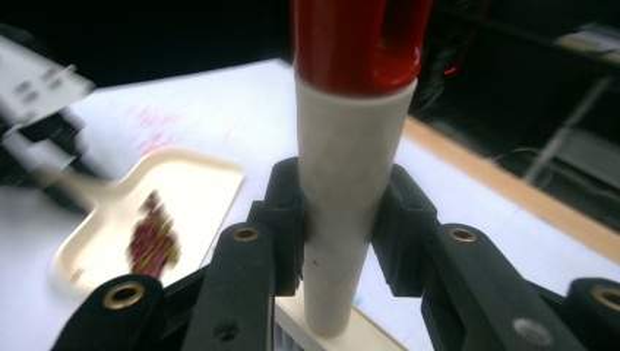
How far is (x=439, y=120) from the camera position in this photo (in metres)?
1.95

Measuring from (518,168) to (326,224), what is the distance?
1.82 m

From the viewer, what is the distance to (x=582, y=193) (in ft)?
5.36

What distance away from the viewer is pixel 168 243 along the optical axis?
0.29 metres

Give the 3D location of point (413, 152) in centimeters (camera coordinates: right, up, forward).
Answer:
(15.1, 3.3, 46.4)

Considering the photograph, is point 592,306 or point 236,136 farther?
point 236,136

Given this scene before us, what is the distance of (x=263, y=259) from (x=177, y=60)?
1190 millimetres

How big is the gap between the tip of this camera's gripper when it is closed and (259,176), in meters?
0.27

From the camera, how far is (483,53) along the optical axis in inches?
64.91

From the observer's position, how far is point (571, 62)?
0.89 meters

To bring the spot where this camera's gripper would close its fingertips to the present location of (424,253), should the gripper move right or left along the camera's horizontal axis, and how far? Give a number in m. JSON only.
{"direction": "right", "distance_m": 0.019}

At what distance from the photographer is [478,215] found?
1.235 feet

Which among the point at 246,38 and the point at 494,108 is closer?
the point at 246,38

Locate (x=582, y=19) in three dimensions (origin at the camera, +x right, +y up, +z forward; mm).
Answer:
(1130, 643, 1308)

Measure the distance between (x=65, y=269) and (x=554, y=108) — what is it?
5.731 feet

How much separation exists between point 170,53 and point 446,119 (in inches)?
62.00

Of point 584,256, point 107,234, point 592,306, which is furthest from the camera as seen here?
point 584,256

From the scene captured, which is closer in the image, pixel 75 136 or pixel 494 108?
pixel 75 136

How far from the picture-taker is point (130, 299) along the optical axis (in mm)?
57

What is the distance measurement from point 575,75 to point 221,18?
1.43 m

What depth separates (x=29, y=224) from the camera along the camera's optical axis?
0.925 feet

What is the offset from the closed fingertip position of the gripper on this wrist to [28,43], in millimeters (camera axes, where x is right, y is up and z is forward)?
(-209, 101, 113)

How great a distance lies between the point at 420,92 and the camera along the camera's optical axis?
1826mm

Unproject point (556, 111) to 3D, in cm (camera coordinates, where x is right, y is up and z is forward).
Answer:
(108.6, 27.9, 138.7)

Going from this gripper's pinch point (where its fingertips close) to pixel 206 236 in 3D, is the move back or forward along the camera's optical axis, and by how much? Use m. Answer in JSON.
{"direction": "forward", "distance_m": 0.187}

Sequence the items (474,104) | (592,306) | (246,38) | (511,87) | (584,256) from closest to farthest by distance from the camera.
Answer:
(592,306) < (584,256) < (246,38) < (511,87) < (474,104)

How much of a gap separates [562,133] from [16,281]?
5.682 ft
